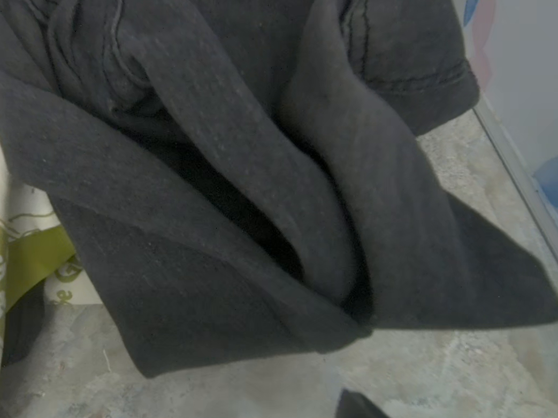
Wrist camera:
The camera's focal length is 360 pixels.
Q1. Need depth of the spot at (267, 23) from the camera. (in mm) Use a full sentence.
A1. The distance from the camera to the spot at (267, 23) is 135 mm.

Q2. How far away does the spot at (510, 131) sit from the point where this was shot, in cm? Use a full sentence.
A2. In camera coordinates, the spot at (510, 131) has a depth of 41 cm.

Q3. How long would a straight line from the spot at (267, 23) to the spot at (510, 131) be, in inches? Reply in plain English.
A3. Straight-line distance, the spot at (267, 23) to the spot at (510, 131): 13 in.

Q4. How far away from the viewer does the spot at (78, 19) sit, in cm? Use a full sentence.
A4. The camera sees the spot at (78, 19) at a depth of 12 cm.

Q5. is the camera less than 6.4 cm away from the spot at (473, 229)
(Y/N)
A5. N.

